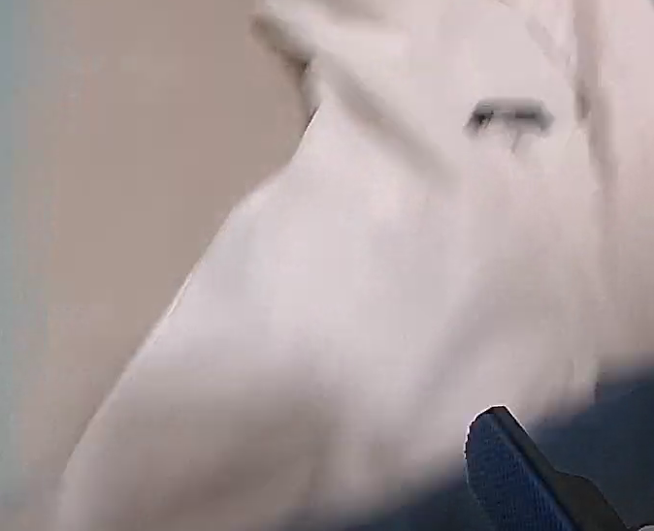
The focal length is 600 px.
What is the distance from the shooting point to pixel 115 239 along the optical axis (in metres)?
0.256

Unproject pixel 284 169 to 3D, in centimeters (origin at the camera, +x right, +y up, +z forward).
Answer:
(-1.9, 4.4, 26.9)

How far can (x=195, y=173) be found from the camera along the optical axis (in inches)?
10.97

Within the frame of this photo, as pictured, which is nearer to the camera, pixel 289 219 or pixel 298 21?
pixel 289 219

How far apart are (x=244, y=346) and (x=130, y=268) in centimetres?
7.7

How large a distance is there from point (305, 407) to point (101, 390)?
0.084 meters

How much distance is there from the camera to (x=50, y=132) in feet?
0.908

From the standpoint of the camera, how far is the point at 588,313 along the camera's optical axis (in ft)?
0.847

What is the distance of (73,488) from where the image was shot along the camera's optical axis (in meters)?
0.174

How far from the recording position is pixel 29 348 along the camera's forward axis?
0.226m

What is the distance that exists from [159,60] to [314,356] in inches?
7.67

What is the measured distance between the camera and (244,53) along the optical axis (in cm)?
31.9

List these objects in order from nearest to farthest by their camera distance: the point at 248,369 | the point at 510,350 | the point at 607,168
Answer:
the point at 248,369 → the point at 510,350 → the point at 607,168

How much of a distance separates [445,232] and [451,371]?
56 mm

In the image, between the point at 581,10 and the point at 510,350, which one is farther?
the point at 581,10

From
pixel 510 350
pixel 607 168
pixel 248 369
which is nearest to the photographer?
pixel 248 369

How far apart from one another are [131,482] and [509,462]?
0.126 meters

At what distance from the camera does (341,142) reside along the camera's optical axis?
27.1 cm

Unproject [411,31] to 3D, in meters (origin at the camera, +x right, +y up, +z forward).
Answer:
(0.051, 0.130, 0.318)

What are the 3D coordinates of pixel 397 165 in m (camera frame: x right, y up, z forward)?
(0.032, 0.044, 0.265)

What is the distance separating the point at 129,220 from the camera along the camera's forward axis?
26.2 centimetres

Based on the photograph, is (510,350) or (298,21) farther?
(298,21)

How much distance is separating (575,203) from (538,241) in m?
0.047
